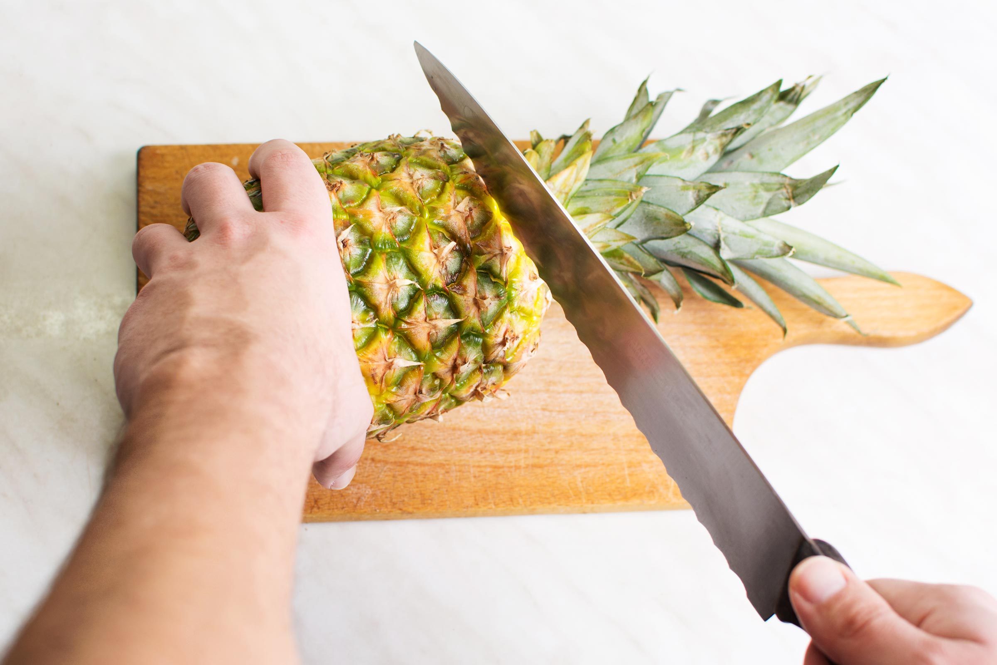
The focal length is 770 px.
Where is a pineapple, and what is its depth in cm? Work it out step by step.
Pixel: (624, 208)
Endpoints: (190, 237), (828, 173)
Size in the image = √((828 - 190)² + (237 - 173)²) = 641 px
Physical size ≈ 24.4 cm
Depth = focal length · physical size / size in the image = 770 · 24.4 / 641 = 29.3 cm
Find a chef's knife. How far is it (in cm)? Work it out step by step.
Pixel: (638, 365)
Endpoints: (419, 46), (798, 624)
Size in the image = √((798 - 419)² + (624 - 46)²) = 691 px
Physical size ≈ 24.8 cm
Depth = focal length · physical size / size in the image = 770 · 24.8 / 691 = 27.6 cm
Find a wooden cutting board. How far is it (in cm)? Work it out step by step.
Pixel: (568, 394)
Endpoints: (143, 280), (969, 304)
Size in the image = √((969 - 143)² + (304 - 280)²) = 826 px
Physical size ≈ 39.6 cm
Depth = focal length · physical size / size in the image = 770 · 39.6 / 826 = 36.9 cm
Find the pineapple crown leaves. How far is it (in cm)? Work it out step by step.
Pixel: (705, 196)
Endpoints: (531, 163), (893, 280)
Size in the image = √((893 - 531)² + (280 - 163)²) = 380 px
Physical size ≈ 15.7 cm
Depth = focal length · physical size / size in the image = 770 · 15.7 / 380 = 31.8 cm
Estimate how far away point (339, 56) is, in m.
0.420
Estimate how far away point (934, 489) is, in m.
0.404
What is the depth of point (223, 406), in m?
0.181
